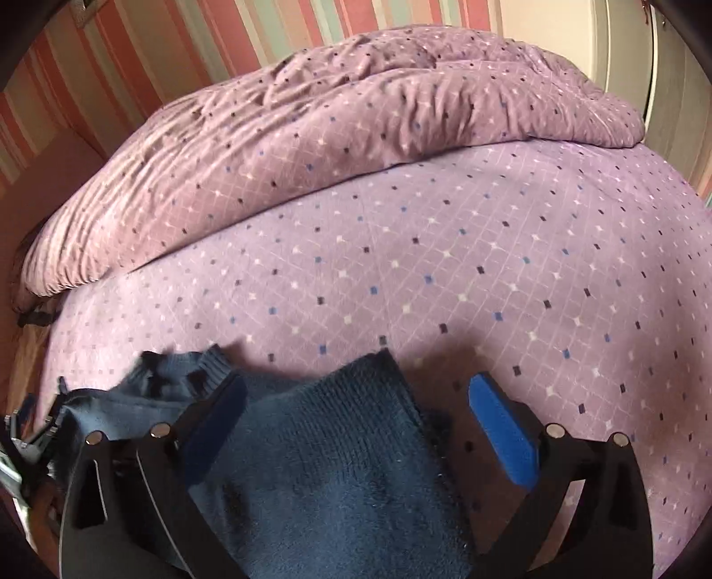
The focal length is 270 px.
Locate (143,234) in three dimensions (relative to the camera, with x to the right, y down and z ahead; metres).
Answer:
(-0.354, -0.097, 0.347)

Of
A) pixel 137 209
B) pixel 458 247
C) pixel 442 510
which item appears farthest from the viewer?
pixel 137 209

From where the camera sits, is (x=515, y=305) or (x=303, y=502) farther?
(x=515, y=305)

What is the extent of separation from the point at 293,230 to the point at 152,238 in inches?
10.01

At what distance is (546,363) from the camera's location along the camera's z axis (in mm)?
183

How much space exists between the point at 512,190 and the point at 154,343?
505 millimetres

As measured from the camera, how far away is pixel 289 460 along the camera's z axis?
0.524 feet

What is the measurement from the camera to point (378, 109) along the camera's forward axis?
301 millimetres

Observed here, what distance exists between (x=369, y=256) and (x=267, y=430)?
191mm

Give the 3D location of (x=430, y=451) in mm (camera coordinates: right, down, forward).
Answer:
(45, 97, 144)

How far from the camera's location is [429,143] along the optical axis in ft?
1.10

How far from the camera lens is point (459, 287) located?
240mm

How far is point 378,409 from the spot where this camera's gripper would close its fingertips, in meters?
0.05

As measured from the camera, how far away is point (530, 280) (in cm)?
22.3

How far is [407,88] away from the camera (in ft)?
0.99

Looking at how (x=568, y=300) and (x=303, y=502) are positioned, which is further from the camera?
(x=568, y=300)

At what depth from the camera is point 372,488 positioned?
13.4 centimetres

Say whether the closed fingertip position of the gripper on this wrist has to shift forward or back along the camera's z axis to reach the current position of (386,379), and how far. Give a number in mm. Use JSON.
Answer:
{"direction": "forward", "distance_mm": 42}

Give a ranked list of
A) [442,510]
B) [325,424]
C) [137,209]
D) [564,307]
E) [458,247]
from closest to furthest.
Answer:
1. [442,510]
2. [325,424]
3. [564,307]
4. [458,247]
5. [137,209]

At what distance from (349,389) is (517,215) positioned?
0.846 feet

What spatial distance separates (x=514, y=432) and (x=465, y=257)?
21.0 centimetres

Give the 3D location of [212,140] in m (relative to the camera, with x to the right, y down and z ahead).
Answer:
(-0.224, -0.238, 0.336)

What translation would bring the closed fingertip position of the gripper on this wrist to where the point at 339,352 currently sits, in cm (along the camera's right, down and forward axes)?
(-1.5, 1.4, 10.4)

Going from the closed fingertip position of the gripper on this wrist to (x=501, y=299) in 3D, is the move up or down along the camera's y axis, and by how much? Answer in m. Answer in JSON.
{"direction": "up", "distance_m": 0.031}

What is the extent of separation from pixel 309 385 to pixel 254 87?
1.666 feet

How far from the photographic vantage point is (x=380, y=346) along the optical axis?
228mm

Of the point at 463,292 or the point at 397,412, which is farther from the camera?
the point at 463,292
